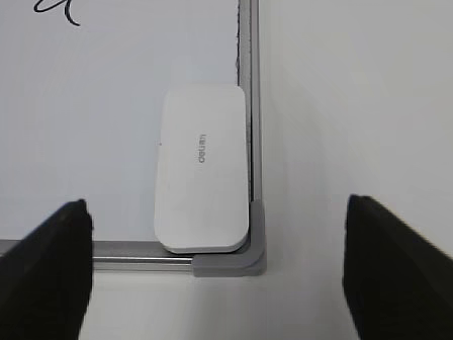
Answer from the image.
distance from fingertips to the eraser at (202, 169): 22 cm
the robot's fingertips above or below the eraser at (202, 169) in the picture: below
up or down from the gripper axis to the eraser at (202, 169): down
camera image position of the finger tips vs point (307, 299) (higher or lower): higher
